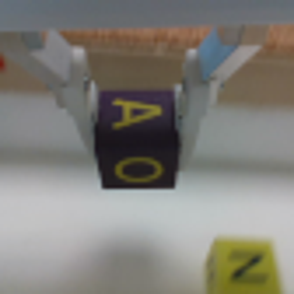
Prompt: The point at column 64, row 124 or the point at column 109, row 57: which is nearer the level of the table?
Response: The point at column 64, row 124

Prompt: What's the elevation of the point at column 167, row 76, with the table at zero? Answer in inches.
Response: Approx. 3.6 inches

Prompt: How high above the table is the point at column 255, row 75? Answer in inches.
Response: Approx. 3.7 inches

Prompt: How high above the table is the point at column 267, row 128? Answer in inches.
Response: Approx. 1.6 inches

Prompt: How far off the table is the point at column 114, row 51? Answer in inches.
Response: Approx. 4.1 inches

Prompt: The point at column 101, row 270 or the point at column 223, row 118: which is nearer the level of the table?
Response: The point at column 101, row 270

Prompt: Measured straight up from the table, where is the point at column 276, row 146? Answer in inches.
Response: Approx. 0.9 inches

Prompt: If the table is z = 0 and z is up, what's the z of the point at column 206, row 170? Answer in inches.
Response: Approx. 0.0 inches

